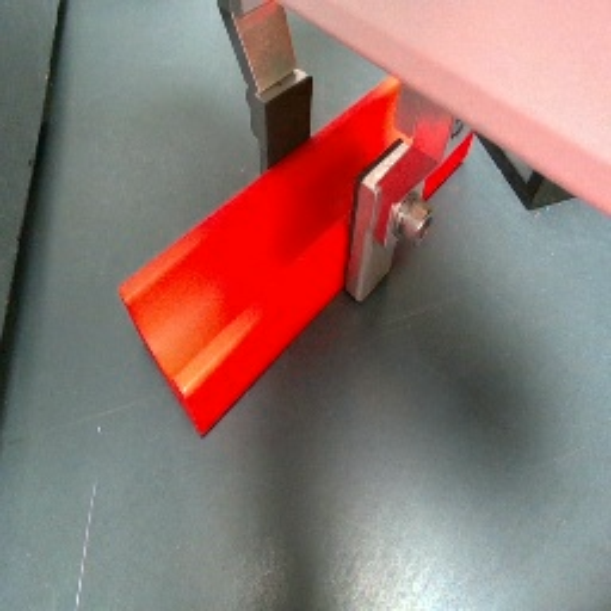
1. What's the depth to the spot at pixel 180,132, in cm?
18.3 cm
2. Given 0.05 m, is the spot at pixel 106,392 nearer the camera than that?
No
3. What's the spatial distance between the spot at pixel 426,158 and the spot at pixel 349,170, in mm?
36 mm
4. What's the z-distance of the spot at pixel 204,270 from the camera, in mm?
110 mm
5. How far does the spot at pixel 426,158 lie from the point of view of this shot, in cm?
10.8 cm
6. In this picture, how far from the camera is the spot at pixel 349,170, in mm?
138 mm
